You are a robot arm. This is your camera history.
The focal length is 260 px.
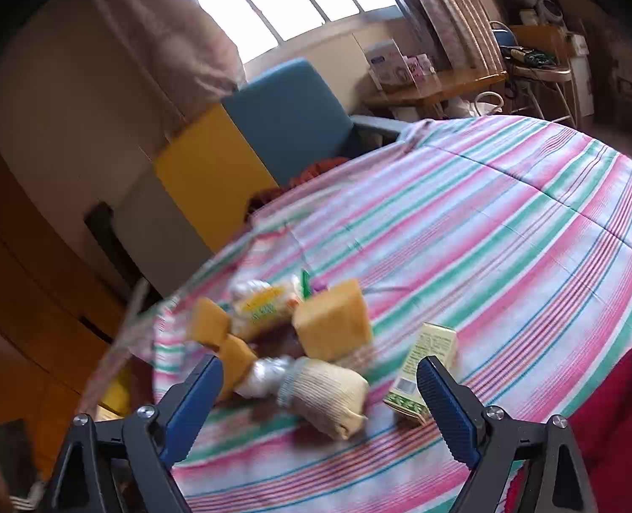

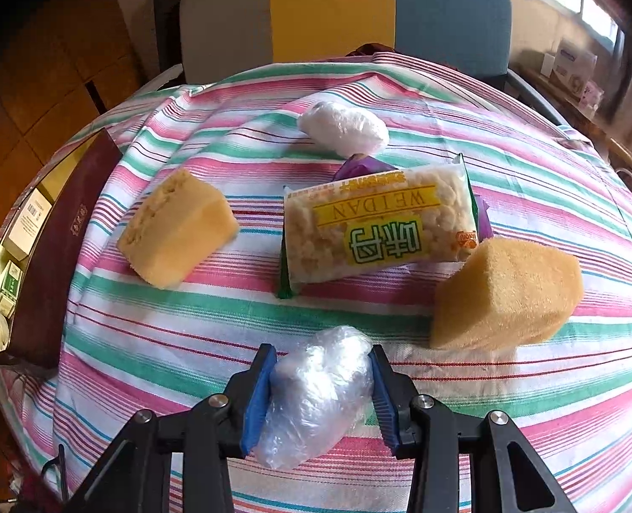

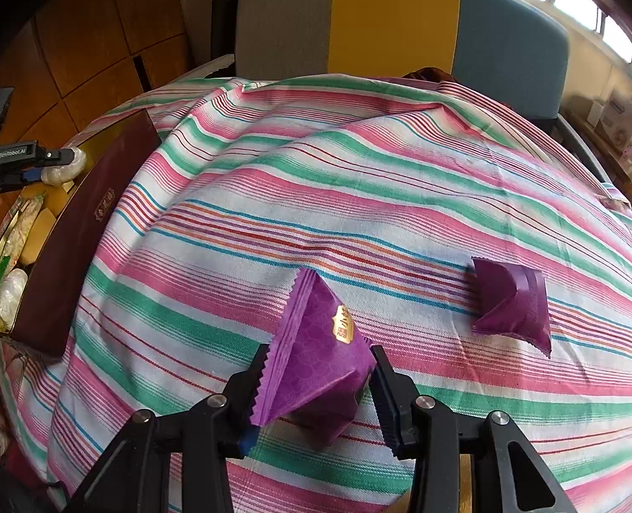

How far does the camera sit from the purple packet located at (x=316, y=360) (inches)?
3.1 inches
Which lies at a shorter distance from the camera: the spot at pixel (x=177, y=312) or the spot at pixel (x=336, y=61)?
The spot at pixel (x=177, y=312)
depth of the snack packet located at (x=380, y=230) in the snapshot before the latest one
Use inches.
4.5 inches
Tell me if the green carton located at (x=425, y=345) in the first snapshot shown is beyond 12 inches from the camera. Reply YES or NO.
NO
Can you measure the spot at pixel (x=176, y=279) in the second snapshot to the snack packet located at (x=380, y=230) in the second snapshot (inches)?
4.6 inches
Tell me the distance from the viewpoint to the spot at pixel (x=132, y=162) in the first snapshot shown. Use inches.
39.4 inches
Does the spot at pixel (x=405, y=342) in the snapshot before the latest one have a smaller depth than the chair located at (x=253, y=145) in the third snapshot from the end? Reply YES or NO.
YES
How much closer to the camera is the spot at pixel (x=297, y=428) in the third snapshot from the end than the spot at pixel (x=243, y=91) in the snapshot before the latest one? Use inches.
3.3 inches
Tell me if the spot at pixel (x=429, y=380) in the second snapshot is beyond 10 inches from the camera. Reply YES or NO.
NO
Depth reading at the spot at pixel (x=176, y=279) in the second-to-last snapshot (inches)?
5.5 inches
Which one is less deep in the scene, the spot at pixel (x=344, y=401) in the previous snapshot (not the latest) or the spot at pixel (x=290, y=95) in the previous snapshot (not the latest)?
The spot at pixel (x=344, y=401) in the previous snapshot (not the latest)
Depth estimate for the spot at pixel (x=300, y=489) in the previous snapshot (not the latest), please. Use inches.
3.2 inches
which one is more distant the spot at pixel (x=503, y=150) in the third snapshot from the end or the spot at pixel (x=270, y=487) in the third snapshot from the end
The spot at pixel (x=503, y=150) in the third snapshot from the end
